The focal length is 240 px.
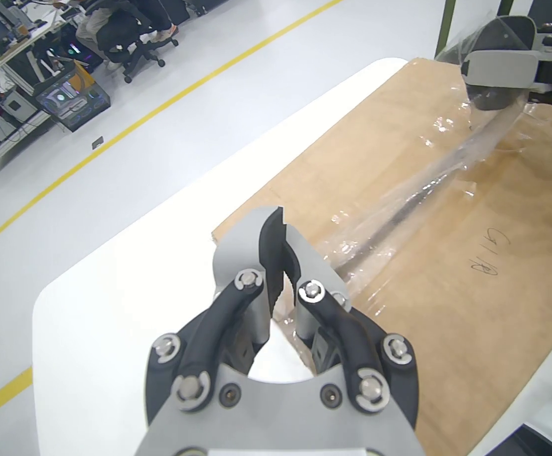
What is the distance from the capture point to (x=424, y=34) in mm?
1497

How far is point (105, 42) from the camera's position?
2.090m

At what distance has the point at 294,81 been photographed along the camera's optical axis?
63.69 inches

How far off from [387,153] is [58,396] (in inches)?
24.70

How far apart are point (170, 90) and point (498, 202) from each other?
244.9 centimetres

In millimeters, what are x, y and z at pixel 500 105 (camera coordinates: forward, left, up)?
(158, -165, 90)

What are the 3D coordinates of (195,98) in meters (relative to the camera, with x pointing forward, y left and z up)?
(1.847, 0.634, 1.014)

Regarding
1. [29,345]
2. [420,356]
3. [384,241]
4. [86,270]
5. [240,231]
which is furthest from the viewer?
[29,345]

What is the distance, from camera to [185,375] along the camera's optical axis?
64 millimetres

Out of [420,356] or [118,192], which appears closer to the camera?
[420,356]

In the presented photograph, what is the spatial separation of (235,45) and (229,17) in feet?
2.347

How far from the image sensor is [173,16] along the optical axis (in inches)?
105.65

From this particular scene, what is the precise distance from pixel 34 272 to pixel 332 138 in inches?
80.66

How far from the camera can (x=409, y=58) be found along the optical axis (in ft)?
4.655

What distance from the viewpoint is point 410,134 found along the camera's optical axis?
21.7 centimetres

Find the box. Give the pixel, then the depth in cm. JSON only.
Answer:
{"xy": [470, 286], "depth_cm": 15.3}

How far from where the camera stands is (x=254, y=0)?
8.219ft
